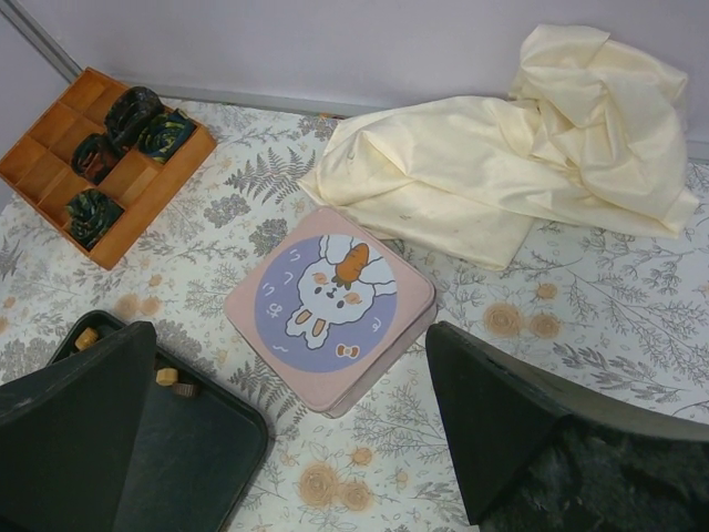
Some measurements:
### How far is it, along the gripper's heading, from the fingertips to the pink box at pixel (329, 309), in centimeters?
22.5 centimeters ahead.

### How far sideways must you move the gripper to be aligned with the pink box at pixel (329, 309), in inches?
Close to 1.6 inches right.

